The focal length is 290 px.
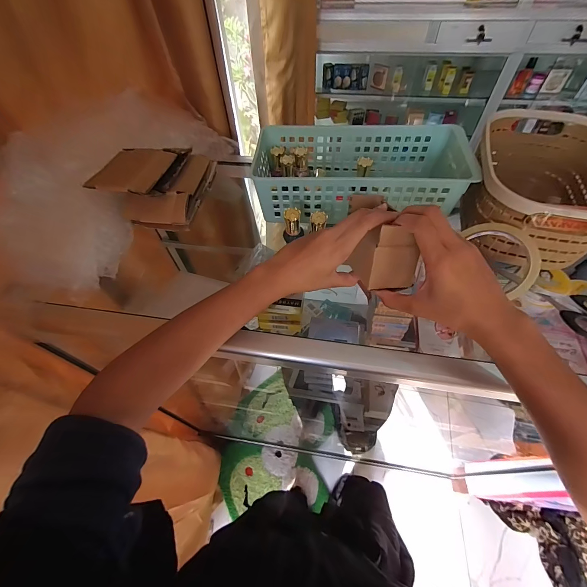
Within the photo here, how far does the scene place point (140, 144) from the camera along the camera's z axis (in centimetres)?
49.7

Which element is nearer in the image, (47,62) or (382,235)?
(382,235)

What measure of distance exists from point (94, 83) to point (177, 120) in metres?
0.136

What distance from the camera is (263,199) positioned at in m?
0.404

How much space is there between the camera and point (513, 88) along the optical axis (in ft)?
4.620

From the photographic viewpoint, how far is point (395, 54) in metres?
1.396

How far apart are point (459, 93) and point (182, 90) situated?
4.793 feet

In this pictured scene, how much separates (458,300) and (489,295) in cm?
2.6

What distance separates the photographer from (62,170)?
40.7 cm

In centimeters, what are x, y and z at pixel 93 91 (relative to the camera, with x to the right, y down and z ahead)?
(-34.2, -34.7, 49.4)

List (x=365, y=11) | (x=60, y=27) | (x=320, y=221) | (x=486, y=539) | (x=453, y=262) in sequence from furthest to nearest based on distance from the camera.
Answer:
(x=365, y=11) > (x=486, y=539) > (x=60, y=27) > (x=320, y=221) > (x=453, y=262)

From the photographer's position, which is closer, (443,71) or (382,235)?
(382,235)

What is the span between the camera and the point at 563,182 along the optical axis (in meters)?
0.436

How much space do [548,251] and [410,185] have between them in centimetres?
18.1

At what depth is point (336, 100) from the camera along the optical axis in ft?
5.423

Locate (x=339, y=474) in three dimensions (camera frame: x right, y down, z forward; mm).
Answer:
(176, 698, 1113)

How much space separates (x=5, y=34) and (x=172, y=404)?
88.4 centimetres

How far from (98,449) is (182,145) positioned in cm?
49.4

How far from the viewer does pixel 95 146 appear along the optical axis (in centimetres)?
45.4

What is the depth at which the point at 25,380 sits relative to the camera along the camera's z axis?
0.326m

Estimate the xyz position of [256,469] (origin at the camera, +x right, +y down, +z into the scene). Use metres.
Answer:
(-0.141, 0.682, 1.114)

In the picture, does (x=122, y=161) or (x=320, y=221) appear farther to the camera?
(x=122, y=161)

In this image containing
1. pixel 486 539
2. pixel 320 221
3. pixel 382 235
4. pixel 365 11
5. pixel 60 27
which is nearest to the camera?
pixel 382 235
